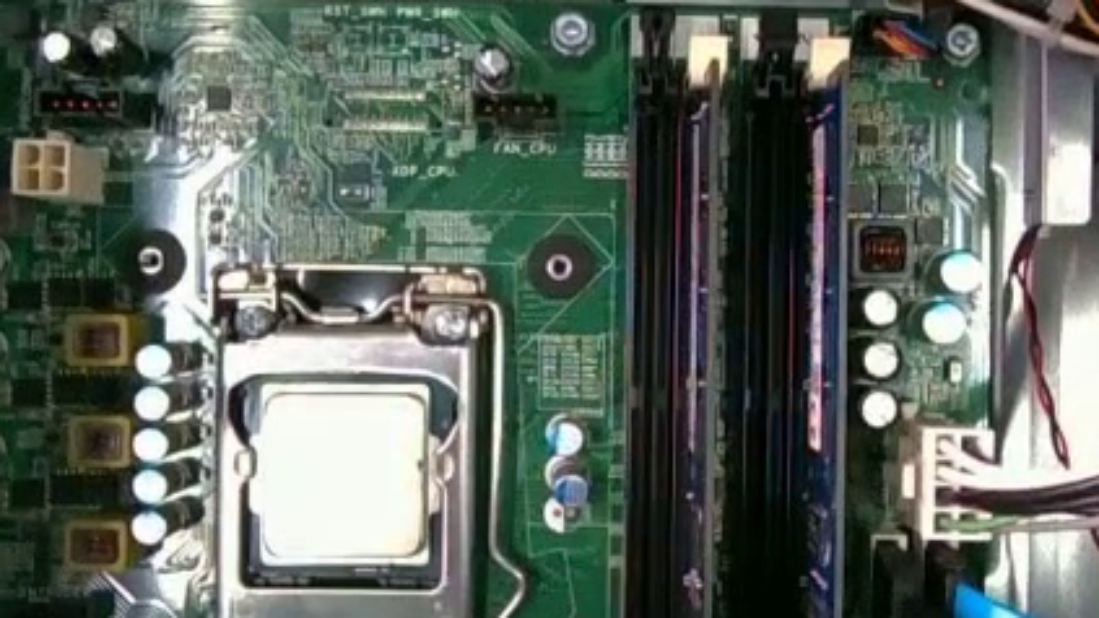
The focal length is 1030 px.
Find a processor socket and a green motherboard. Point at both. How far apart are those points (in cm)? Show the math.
Processor socket: at (341, 486), depth ~ 18.4 cm
Green motherboard: at (331, 136), depth ~ 19.1 cm
Difference across the image ~ 6.4 cm
Depth difference = 19.1 - 18.4 = 0.7 cm
Total distance = sqrt(difference across the image**2 + depth difference**2) = sqrt(6.4**2 + 0.7**2) = 6.4 cm
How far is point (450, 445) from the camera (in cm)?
18.5
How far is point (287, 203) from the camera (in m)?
0.19
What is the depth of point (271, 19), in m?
0.19
